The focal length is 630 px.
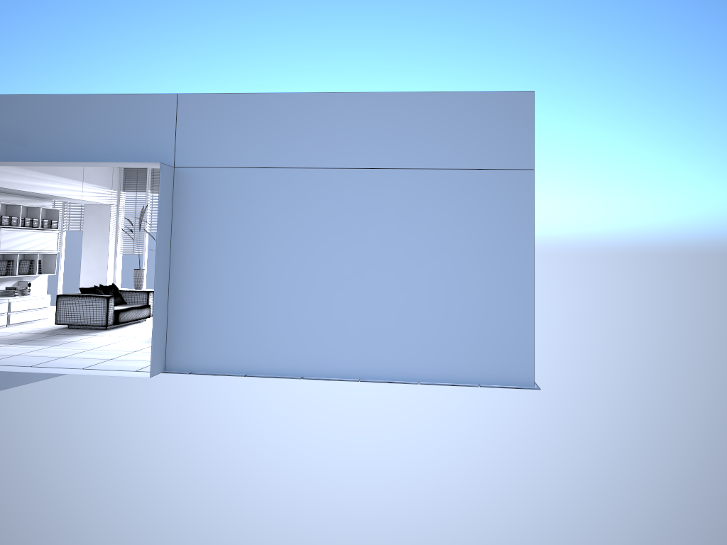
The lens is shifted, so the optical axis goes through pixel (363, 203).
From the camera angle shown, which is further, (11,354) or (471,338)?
(11,354)

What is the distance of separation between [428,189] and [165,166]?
2823 millimetres

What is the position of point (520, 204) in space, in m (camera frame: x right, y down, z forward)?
(1.62, 0.01, 6.49)

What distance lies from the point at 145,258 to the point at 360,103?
27.4 feet

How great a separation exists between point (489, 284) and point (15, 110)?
568 centimetres

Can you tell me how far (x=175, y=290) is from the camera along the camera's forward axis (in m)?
6.82

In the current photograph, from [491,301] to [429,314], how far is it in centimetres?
65

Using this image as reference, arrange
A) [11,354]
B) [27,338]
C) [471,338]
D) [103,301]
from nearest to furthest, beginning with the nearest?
[471,338]
[11,354]
[27,338]
[103,301]

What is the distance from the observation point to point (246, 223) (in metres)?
6.80

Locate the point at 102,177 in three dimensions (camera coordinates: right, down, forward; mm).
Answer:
(-5369, -518, 12877)

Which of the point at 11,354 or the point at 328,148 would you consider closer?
the point at 328,148

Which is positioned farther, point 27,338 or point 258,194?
point 27,338

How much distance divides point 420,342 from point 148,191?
29.1 ft

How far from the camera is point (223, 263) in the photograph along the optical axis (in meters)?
6.79

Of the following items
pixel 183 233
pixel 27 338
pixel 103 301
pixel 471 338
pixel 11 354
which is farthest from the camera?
pixel 103 301

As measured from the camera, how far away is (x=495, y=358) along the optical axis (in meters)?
6.40

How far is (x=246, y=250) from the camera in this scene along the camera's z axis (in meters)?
6.77

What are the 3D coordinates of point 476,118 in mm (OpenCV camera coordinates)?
(1190, -889, 6616)

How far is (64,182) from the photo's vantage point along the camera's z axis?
37.9ft

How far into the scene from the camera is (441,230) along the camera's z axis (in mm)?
6564

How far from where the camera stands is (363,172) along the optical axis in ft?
22.0

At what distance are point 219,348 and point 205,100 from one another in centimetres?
273

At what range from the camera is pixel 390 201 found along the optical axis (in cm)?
665
